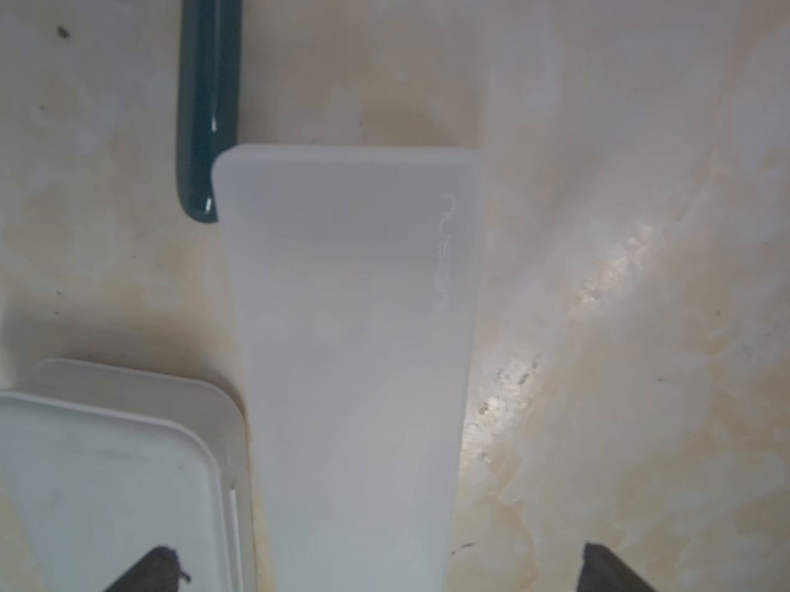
Q1. What planar move lines the claw up with the frosted case @ (354,344), no forward motion?
A1. left 0.010 meters, up 0.015 meters

Q2. Fingertips to the white case @ (105,477): how far?
Options: 0.117 meters | 0.014 meters | 0.057 meters | 0.028 meters
A2. 0.117 meters

Q3. What is the projected distance from the fingertips to the frosted case @ (354,344) along the approach direction?
Options: 0.064 meters | 0.105 meters | 0.171 meters | 0.279 meters
A3. 0.064 meters

